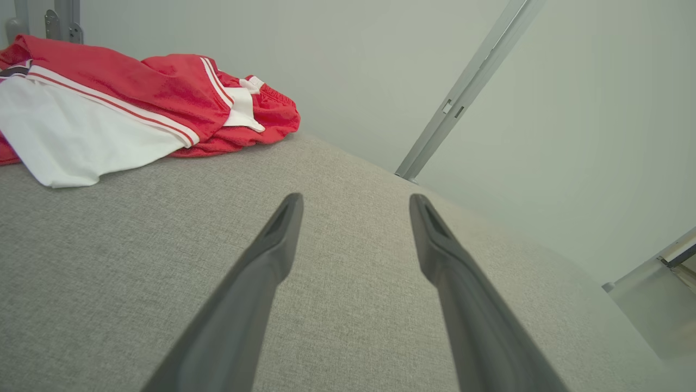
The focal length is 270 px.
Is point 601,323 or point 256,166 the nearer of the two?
point 256,166

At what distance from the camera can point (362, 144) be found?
74.2cm

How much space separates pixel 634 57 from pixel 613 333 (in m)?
0.586

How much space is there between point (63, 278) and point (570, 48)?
870mm

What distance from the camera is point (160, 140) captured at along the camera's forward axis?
0.844 ft

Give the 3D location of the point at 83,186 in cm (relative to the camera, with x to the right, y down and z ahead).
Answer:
(-21.3, -0.1, 20.6)

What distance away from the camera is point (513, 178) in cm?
74.7

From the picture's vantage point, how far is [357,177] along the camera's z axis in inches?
15.95

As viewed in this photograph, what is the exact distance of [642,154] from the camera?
678mm

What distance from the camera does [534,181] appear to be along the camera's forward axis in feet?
2.454

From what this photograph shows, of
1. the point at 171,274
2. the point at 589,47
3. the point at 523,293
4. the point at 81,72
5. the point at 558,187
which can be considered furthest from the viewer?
the point at 558,187

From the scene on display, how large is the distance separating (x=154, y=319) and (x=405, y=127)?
0.654 metres

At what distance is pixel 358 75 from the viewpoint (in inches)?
25.45

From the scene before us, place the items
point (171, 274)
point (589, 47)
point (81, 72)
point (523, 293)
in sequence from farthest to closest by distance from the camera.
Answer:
1. point (589, 47)
2. point (523, 293)
3. point (81, 72)
4. point (171, 274)

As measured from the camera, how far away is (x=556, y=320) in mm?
365

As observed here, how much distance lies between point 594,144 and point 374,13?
657 mm

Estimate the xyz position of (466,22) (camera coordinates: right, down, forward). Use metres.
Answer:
(0.256, -0.354, 0.561)

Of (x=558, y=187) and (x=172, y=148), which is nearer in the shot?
(x=172, y=148)

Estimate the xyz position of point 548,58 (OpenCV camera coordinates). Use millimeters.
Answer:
(455, -291, 584)

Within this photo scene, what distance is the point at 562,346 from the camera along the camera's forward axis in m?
0.331

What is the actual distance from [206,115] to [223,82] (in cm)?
9.3

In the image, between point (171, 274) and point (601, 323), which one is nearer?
point (171, 274)

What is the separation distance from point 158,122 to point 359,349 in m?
0.282
